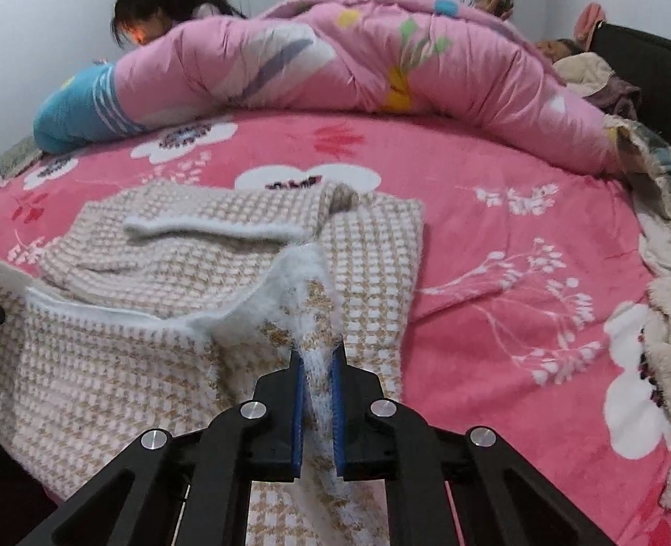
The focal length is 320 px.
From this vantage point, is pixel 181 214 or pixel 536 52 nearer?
pixel 181 214

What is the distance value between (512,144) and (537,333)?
1.447ft

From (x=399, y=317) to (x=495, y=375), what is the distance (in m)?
0.099

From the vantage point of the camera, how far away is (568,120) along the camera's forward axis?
42.9cm

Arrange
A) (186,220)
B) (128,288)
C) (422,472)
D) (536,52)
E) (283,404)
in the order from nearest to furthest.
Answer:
1. (422,472)
2. (283,404)
3. (128,288)
4. (186,220)
5. (536,52)

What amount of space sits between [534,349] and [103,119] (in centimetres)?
92.9

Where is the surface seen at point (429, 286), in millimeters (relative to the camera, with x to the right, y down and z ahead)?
(84, 12, 283)

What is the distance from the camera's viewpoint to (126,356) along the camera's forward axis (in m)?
0.166

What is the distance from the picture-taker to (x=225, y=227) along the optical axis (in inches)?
11.49

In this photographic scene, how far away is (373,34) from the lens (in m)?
0.489

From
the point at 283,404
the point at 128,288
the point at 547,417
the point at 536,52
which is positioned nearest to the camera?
the point at 283,404

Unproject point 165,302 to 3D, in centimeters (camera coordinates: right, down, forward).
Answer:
(-13.7, 2.4, 23.5)

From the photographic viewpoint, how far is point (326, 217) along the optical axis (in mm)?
315

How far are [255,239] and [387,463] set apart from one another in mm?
259

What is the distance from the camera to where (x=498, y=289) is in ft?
0.896

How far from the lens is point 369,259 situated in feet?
0.891

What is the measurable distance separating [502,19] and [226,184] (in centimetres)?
65.9

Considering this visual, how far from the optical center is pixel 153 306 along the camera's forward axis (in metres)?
0.231

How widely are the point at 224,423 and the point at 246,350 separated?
0.088 metres

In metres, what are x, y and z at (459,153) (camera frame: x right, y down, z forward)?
(0.211, -0.199, 0.491)

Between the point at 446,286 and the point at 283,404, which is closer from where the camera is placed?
the point at 283,404

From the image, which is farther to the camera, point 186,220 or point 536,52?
point 536,52

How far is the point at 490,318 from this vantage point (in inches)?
10.15
